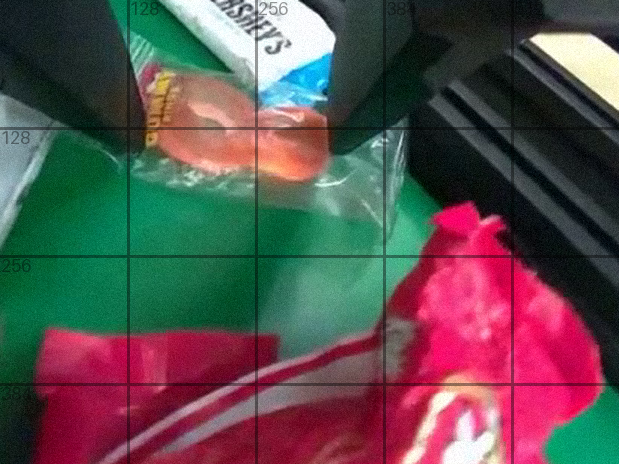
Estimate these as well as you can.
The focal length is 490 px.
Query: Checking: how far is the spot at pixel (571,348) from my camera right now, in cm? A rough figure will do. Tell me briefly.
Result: Approximately 8 cm.
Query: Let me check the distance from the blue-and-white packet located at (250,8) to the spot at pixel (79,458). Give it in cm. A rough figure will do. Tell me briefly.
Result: Straight line: 12 cm.
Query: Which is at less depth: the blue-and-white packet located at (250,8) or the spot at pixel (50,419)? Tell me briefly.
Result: That would be the spot at pixel (50,419).
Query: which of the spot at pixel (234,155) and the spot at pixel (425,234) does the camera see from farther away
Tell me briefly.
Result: The spot at pixel (425,234).
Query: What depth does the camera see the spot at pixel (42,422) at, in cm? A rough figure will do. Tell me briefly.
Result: 7 cm from the camera.
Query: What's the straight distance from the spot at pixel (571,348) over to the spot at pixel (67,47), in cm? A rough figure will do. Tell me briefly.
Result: 9 cm
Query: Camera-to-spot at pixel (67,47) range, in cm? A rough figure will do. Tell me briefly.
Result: Roughly 7 cm.
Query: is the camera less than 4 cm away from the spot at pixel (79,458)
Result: no
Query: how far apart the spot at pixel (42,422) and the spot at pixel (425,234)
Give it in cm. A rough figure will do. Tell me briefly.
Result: Just about 9 cm.
